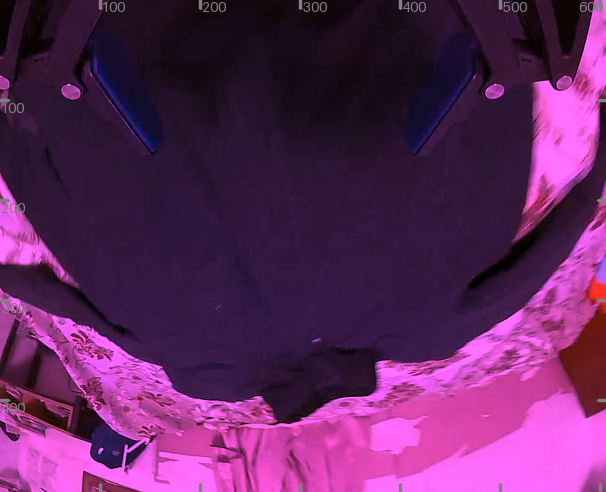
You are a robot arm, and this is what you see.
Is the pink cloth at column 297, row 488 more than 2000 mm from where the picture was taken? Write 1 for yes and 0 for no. 0
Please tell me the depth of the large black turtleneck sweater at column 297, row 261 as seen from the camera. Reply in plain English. 273 mm from the camera.
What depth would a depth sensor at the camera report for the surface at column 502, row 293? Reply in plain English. I'd estimate 329 mm.
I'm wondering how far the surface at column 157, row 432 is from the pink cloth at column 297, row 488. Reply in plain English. Around 639 mm, point to point.
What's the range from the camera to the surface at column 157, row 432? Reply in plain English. I'd say 961 mm.
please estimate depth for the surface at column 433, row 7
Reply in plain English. About 123 mm.
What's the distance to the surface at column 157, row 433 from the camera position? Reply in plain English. 971 mm or so.
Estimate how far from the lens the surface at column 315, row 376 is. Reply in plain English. 491 mm.
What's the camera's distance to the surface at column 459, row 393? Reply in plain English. Maybe 945 mm.
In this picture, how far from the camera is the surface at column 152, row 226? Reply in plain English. Estimated at 211 mm.
